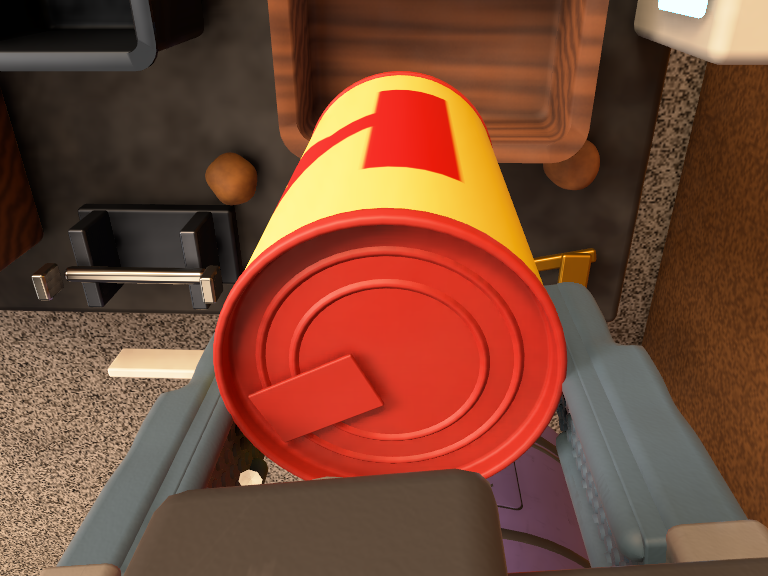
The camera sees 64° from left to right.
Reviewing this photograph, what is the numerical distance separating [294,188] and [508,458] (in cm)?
7.5

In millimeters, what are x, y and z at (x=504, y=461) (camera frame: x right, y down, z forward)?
(25, 36, 127)

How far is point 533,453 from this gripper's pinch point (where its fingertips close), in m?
0.601

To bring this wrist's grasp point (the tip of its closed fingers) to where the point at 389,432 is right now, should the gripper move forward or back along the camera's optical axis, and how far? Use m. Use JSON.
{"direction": "back", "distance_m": 0.028}

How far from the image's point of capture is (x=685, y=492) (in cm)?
8.6

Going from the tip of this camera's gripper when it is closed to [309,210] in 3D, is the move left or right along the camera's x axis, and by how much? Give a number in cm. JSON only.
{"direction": "left", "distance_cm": 1.9}

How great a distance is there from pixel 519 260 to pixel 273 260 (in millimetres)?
42

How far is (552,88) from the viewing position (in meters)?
0.513

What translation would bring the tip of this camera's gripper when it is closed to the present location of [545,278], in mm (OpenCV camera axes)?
(156, -25, 454)

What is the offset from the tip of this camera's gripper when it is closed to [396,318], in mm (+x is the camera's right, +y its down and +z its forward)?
(-3, -10, -43)

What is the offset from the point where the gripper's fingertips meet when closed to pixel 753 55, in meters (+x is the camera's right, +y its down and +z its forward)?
(0.211, -0.151, 0.200)

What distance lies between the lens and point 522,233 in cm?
13.2

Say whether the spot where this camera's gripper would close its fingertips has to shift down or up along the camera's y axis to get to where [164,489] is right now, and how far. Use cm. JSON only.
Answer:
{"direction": "down", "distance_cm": 1.9}

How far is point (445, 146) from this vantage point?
143 mm

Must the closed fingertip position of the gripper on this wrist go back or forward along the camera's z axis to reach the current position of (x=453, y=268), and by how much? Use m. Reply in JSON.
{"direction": "back", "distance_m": 0.049}

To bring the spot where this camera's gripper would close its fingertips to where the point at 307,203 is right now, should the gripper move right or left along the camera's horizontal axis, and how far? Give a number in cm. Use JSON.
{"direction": "left", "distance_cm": 2.0}

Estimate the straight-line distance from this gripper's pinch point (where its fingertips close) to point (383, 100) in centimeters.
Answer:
7.1

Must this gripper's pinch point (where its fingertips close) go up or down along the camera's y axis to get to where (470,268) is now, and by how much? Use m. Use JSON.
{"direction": "up", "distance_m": 0.019}

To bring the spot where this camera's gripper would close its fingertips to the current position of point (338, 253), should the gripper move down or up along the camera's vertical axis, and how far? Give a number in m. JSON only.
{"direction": "up", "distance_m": 0.022}

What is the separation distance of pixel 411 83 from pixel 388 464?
0.120 m
